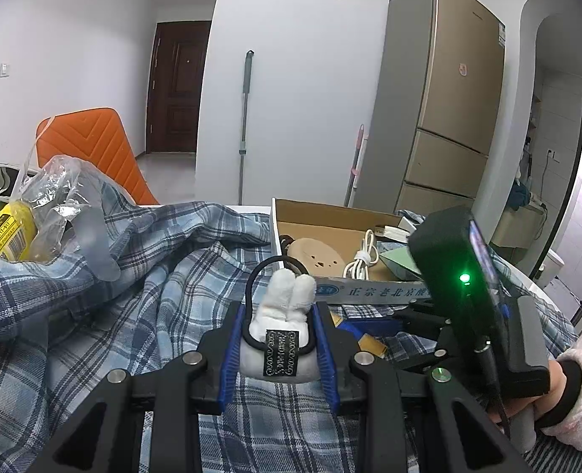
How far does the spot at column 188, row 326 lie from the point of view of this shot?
210 mm, roughly.
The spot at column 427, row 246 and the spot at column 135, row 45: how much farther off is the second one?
Around 2066 mm, I think.
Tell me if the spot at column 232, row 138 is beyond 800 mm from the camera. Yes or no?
Yes.
